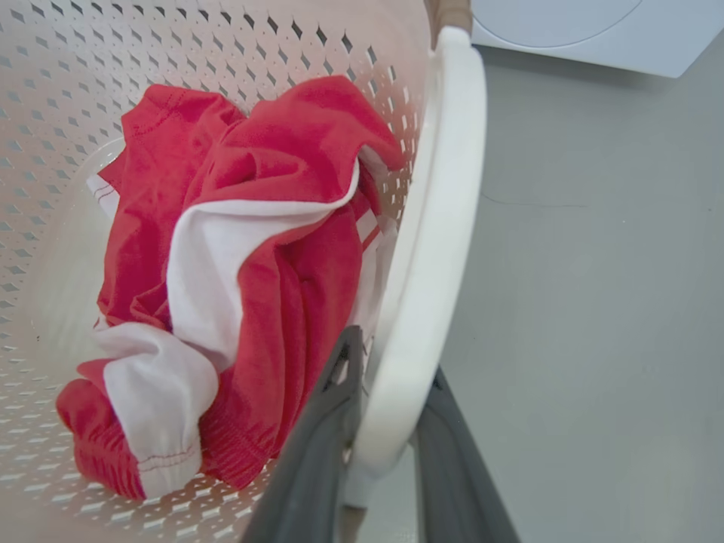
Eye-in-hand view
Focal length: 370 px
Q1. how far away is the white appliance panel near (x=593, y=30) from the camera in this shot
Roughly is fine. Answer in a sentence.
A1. The distance from the camera to the white appliance panel near (x=593, y=30) comes out to 23 cm.

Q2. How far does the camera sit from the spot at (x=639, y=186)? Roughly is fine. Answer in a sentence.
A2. Looking through the camera, the spot at (x=639, y=186) is about 26 cm away.

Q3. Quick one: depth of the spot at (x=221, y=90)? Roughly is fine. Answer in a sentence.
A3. The camera sees the spot at (x=221, y=90) at a depth of 22 cm.

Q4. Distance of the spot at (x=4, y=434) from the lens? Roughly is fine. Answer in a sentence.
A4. Along the camera's viewing axis, the spot at (x=4, y=434) is 16 cm out.

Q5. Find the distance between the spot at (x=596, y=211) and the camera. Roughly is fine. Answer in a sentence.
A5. In this image, the depth of the spot at (x=596, y=211) is roughly 26 cm.

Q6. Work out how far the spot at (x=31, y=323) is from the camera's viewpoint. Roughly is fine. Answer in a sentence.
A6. The spot at (x=31, y=323) has a depth from the camera of 23 cm.

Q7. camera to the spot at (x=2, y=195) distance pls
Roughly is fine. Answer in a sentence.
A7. The camera is separated from the spot at (x=2, y=195) by 23 cm.

